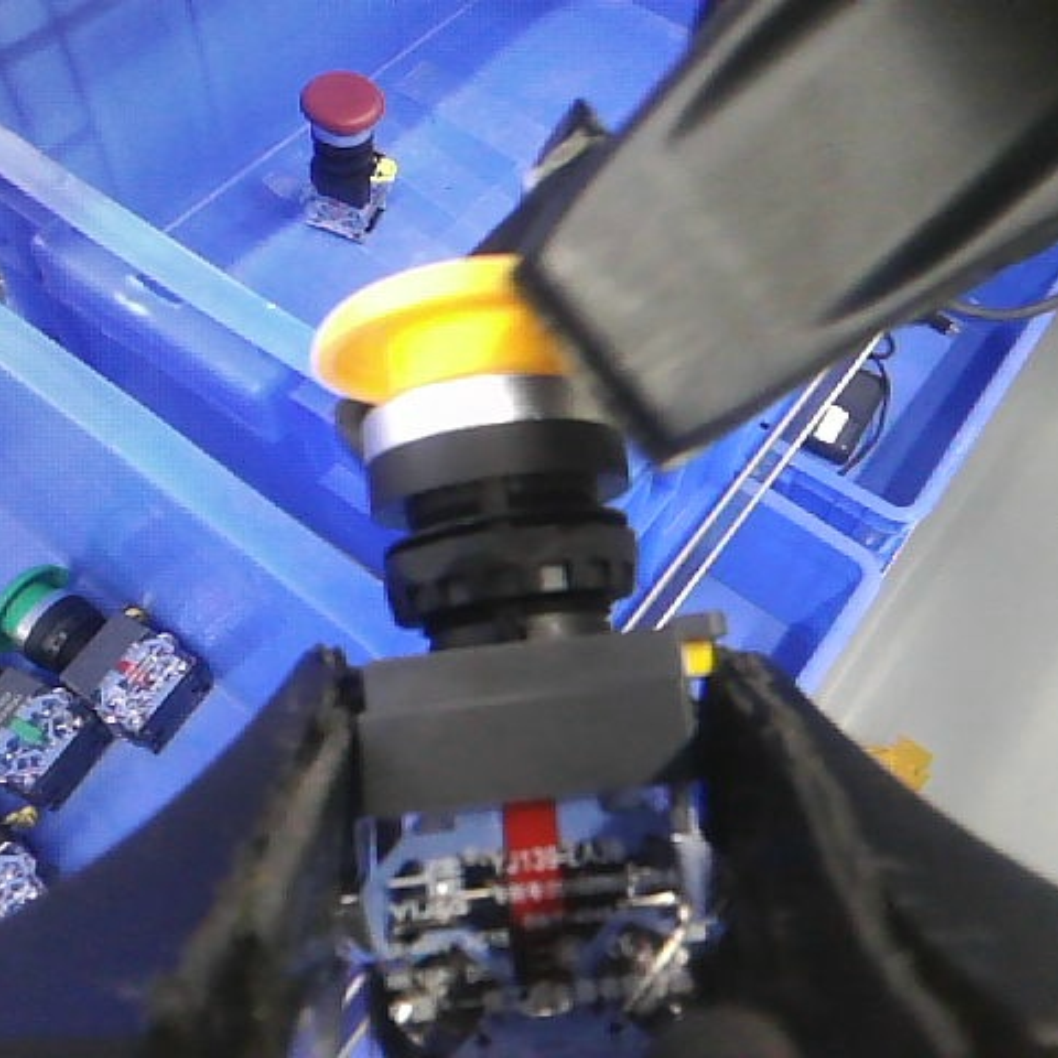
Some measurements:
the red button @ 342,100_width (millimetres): 41
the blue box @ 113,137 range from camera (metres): 0.484
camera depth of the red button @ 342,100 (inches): 21.3
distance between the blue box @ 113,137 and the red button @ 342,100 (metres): 0.114
